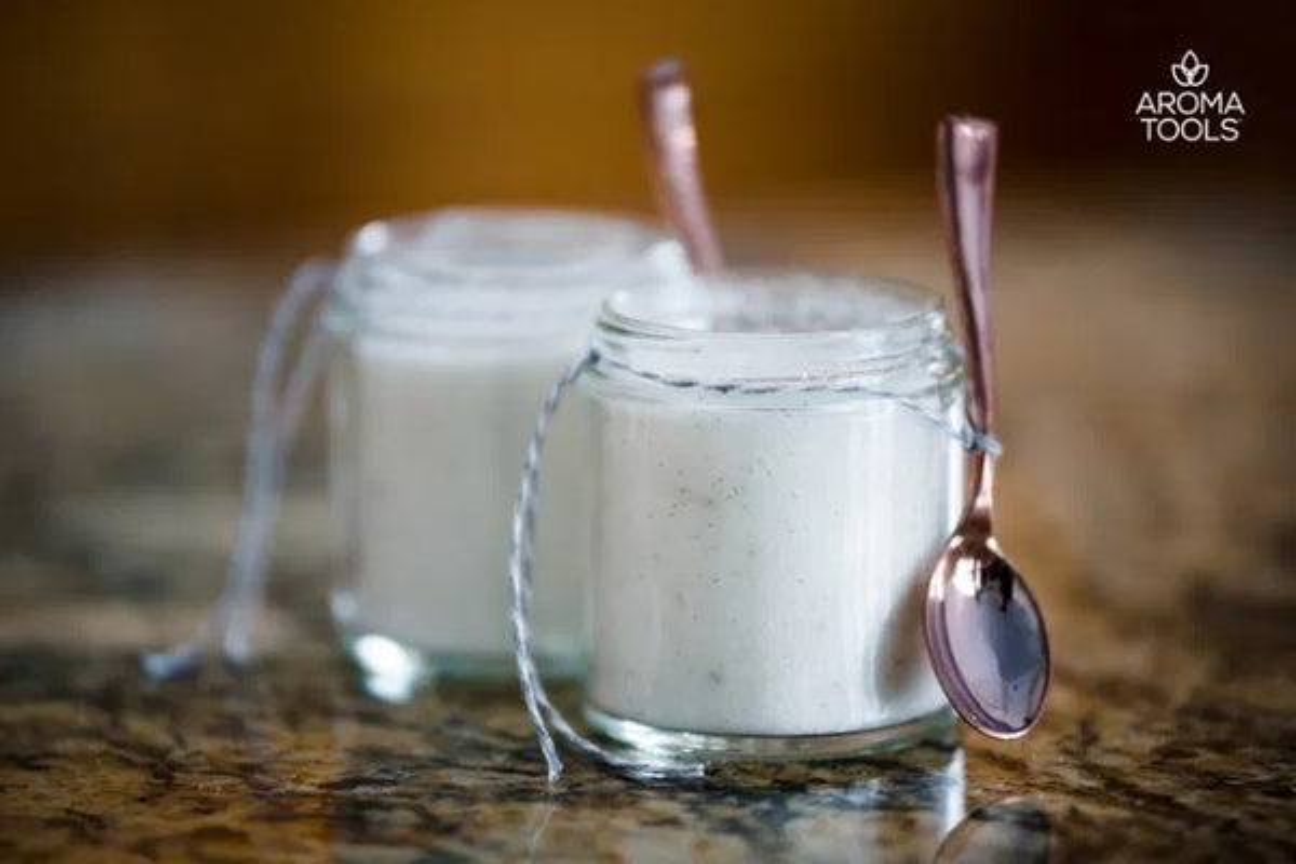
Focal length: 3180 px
Do you know how wide the spoon bowl located at x=988, y=638 is? Reply in plain English. -> 0.018 m wide.
Which is larger in absolute terms, the jar base located at x=770, y=741 or the copper spoon located at x=975, y=562? Reply in plain English. -> The copper spoon.
Work out how long the spoon handle located at x=973, y=277 is. Reply in plain English. -> My estimate is 0.066 m.
Find the depth of the spoon handle located at x=973, y=277. Reply in plain English. -> Roughly 0.506 m.
The spoon bowl located at x=988, y=638 to the copper spoon located at x=975, y=562, how far? Reply in plain English. -> About 0.012 m apart.
